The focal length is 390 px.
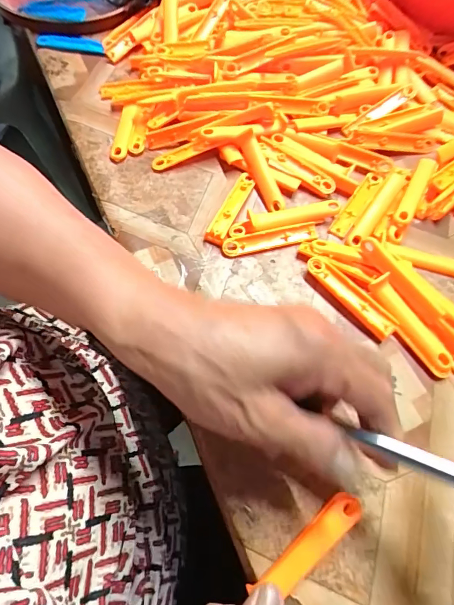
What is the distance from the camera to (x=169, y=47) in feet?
1.175

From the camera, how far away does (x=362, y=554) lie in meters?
0.222

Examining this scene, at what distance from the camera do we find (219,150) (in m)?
0.338

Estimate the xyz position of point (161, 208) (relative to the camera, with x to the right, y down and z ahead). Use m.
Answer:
(-0.054, -0.077, 0.323)

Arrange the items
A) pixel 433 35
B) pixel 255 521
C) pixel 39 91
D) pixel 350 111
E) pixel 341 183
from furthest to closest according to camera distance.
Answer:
pixel 39 91, pixel 433 35, pixel 350 111, pixel 341 183, pixel 255 521

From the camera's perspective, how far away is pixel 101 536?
236 mm

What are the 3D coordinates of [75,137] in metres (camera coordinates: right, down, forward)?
(-0.135, -0.147, 0.352)

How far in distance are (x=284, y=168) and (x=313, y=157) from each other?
27 millimetres

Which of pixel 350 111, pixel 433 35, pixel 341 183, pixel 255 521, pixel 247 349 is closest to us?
pixel 247 349

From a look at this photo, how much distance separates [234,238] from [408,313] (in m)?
0.138

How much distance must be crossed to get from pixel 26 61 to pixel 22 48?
0.96 inches

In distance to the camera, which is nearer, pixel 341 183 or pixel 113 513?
pixel 113 513

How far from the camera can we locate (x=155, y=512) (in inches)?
11.89

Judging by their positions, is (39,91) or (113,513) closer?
(113,513)

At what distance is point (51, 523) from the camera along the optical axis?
0.683ft

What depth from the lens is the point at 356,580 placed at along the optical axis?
21.7cm

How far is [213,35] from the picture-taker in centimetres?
36.1

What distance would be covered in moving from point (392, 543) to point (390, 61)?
41.5 cm

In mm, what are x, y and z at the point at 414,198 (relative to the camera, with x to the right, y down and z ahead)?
(152, -85, 321)

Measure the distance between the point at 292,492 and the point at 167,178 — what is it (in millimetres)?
258

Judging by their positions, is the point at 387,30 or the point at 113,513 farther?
the point at 387,30

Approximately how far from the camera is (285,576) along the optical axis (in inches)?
8.19

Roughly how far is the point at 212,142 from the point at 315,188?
0.311ft
